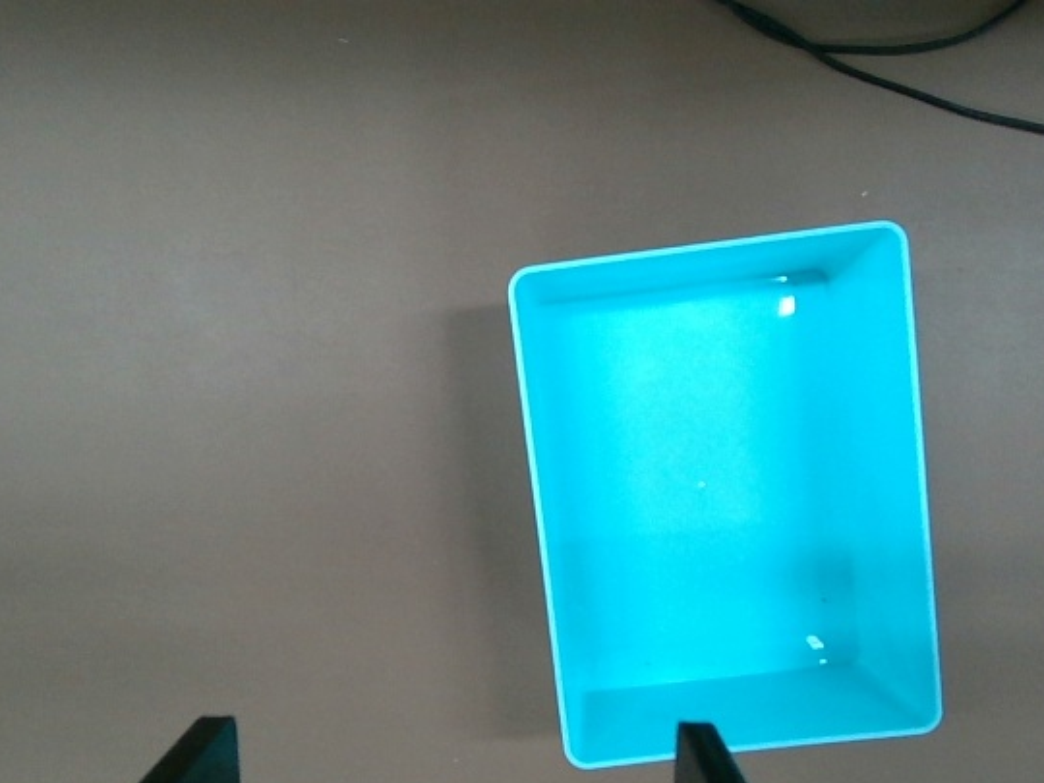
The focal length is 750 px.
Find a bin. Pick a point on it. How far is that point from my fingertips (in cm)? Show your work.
Where the fingertips would meet: at (463, 739), depth ≈ 16.4 cm
Bin: at (720, 484), depth ≈ 55.8 cm
Ahead = object depth - fingertip depth = 55.8 - 16.4 = 39.4 cm
Right of the fingertips ≈ 16.5 cm
Down from the fingertips ≈ -4.7 cm
Total distance = √(ahead² + right² + down²) = √(39.4² + 16.5² + (-4.7)²) = 43.0 cm
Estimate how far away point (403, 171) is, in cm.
54.9
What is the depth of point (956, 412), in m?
0.547
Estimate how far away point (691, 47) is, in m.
0.532
